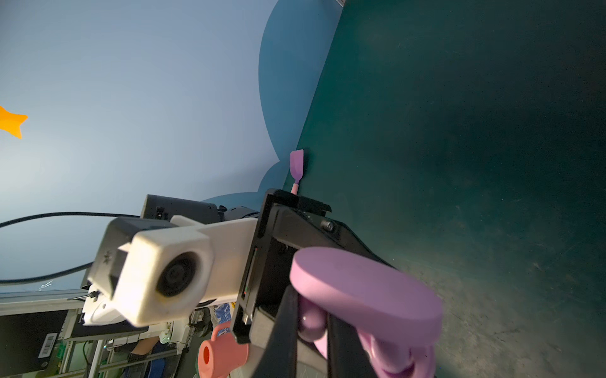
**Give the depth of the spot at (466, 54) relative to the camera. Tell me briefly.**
That's 36.3 cm.

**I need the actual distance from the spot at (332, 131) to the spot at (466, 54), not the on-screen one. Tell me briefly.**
That's roughly 31.5 cm.

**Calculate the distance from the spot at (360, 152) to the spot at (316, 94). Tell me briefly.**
Close to 29.5 cm.

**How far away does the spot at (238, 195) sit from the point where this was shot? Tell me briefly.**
Estimated at 71.8 cm.

